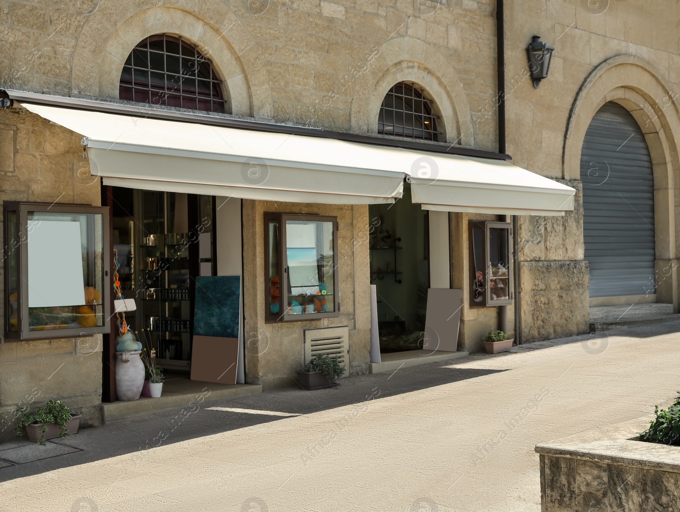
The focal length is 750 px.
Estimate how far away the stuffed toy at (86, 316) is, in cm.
706.2
